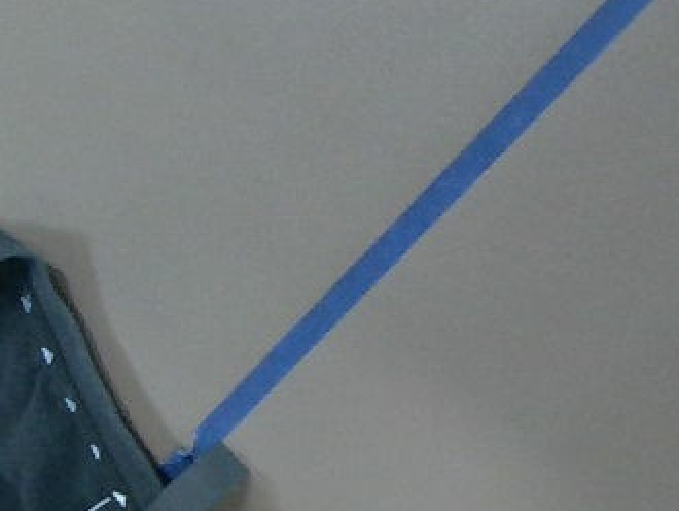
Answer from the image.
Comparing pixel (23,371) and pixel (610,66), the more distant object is pixel (23,371).
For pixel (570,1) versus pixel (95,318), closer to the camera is pixel (570,1).
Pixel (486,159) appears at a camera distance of 11.7 inches.
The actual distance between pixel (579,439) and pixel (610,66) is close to 4.5 inches.
